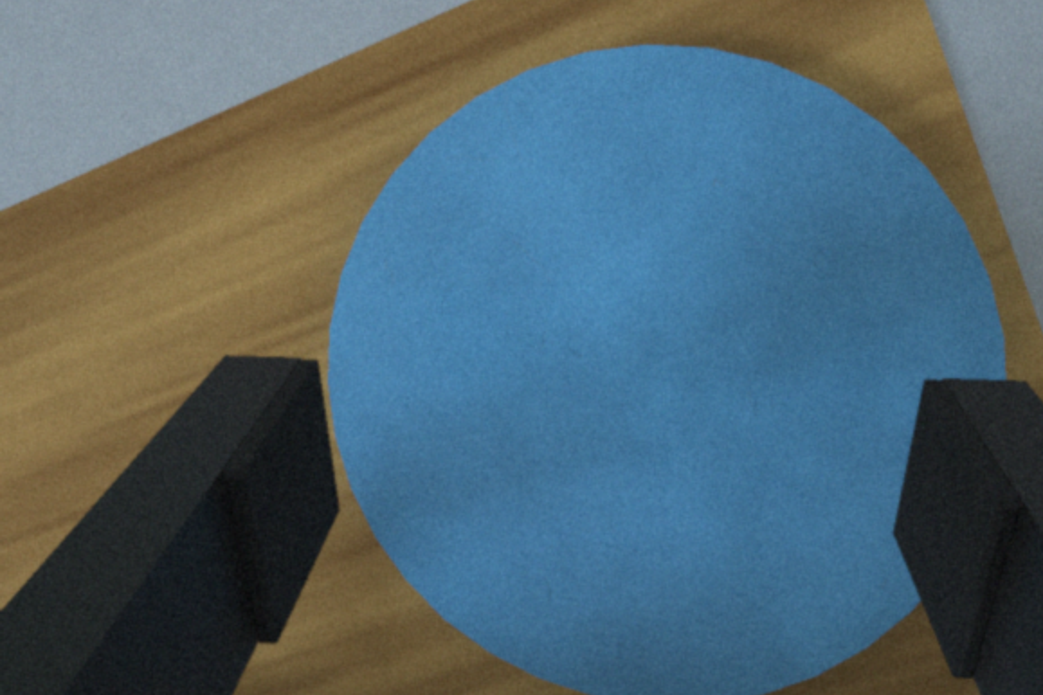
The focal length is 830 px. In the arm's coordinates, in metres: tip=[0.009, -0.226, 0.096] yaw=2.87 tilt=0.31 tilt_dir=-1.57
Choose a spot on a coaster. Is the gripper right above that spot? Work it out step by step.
Coaster: pixel (653, 370)
Where the gripper would land: (632, 382)
Gap right in the image ≈ 0.003 m
Gap up in the image ≈ 0.002 m
Image right, in the arm's axes = (cos(yaw), sin(yaw)) = (cos(2.87), sin(2.87)) = (-0.963, 0.268)
Image up, in the arm's axes = (-sin(yaw), cos(yaw)) = (-0.268, -0.963)
Move = gap right · image right + gap up · image up = 0.003 · (-0.963, 0.268) + 0.002 · (-0.268, -0.963) = (-0.003, -0.001) m
Target = tip + move = (0.009, -0.226) + (-0.003, -0.001) = (0.006, -0.227) m
Length of the move = √((-0.003)² + (-0.001)²) = 0.003 m
Lined up (within 0.02 m)? 0.003 < 0.02, so yes
